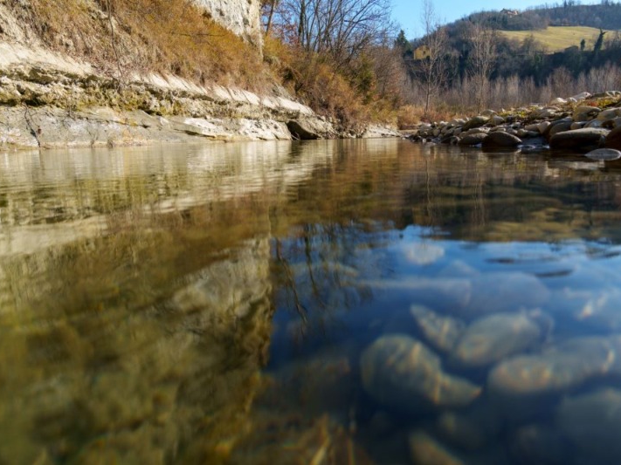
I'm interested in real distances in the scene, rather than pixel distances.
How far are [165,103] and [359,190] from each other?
7896 millimetres

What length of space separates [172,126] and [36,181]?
21.2ft

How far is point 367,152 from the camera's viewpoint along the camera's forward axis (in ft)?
23.5

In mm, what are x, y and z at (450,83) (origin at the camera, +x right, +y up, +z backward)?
(19813, 21189, -55148)

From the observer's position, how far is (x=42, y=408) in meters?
0.61

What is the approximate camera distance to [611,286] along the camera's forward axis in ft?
3.20

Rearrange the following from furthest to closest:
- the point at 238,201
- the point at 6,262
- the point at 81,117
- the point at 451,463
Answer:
the point at 81,117
the point at 238,201
the point at 6,262
the point at 451,463

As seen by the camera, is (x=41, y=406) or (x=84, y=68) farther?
(x=84, y=68)

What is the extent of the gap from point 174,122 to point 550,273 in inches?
369

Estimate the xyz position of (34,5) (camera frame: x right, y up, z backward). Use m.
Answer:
(-4.89, 4.03, -6.92)

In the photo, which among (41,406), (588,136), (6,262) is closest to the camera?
(41,406)

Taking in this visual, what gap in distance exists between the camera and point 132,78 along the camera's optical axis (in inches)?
327

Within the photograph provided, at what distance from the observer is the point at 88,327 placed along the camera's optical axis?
0.85 meters

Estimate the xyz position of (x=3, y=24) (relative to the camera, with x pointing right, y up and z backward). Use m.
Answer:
(-5.06, 3.44, -6.45)

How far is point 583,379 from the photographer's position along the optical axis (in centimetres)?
66

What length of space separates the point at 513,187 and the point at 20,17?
8.32 metres

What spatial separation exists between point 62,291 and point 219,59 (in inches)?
468

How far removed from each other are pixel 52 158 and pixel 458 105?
36427 mm

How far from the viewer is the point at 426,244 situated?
1.40 m

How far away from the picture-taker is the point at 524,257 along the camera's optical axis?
121 centimetres

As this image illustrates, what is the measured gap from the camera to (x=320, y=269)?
1191 millimetres

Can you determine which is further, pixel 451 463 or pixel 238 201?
pixel 238 201

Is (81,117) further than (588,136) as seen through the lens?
Yes
